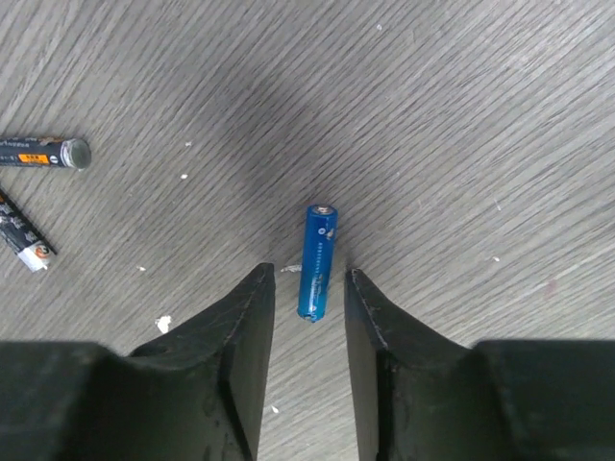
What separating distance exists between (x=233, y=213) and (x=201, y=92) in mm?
42

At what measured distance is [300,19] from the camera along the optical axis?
11.8 cm

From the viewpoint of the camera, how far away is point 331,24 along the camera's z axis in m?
0.117

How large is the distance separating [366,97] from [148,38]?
69mm

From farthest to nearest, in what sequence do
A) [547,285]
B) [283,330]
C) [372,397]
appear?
1. [283,330]
2. [547,285]
3. [372,397]

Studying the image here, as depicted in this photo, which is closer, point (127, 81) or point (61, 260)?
point (127, 81)

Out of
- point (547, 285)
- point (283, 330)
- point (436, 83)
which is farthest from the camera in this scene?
point (283, 330)

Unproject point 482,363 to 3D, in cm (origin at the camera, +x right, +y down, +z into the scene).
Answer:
(1.7, 1.3, 3.9)

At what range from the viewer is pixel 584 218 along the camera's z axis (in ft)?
0.428

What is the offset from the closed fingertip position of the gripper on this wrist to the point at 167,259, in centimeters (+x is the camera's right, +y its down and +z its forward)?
(-5.4, -0.6, 1.1)

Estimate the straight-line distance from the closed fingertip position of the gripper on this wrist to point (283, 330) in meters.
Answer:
0.031

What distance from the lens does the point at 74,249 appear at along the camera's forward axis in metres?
0.165

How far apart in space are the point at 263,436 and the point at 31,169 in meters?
0.151

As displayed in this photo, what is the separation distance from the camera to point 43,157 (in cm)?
13.8

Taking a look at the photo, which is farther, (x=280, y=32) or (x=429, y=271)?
(x=429, y=271)

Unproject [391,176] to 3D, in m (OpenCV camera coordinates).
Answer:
(0.027, -0.018, 0.134)

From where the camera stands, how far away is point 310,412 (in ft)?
0.608

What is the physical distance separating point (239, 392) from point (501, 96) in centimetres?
10.7

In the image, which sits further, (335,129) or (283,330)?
(283,330)

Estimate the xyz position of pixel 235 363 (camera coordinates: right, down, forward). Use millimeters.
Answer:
(-15, 28, 88)

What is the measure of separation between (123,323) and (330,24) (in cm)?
14.3

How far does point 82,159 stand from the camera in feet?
0.469

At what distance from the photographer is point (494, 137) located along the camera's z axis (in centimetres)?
12.4

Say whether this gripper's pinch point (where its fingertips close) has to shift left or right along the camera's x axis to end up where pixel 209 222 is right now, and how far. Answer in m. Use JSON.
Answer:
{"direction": "left", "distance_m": 0.036}

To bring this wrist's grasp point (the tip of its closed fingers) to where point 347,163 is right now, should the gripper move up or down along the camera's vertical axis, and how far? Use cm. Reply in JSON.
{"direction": "up", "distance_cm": 3.9}

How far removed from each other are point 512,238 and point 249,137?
0.093 m

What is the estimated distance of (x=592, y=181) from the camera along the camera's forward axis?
125 mm
